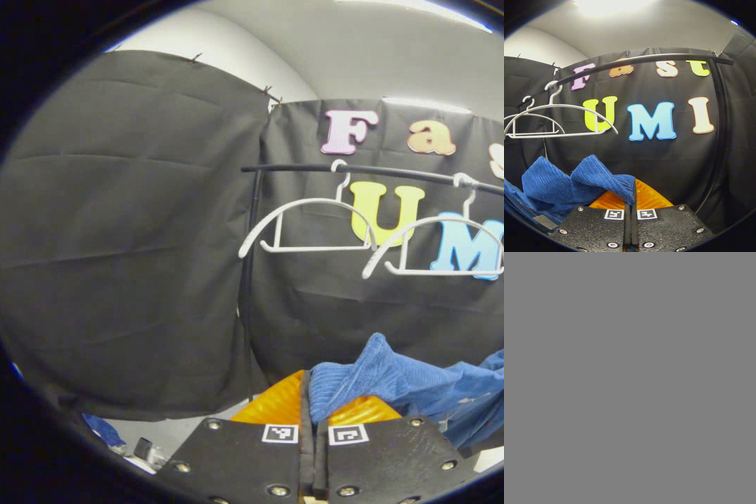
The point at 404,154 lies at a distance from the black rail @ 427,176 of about seventy-one centimetres.
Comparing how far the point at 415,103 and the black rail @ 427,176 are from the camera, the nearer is the black rail @ 427,176.
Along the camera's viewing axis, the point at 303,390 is ten centimetres out.
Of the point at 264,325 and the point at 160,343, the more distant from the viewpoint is the point at 264,325.
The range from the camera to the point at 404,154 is seventy-seven centimetres.
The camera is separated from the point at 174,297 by ninety-three centimetres.
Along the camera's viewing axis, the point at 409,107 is seventy-one centimetres out.
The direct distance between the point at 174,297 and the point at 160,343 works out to twenty-five centimetres.
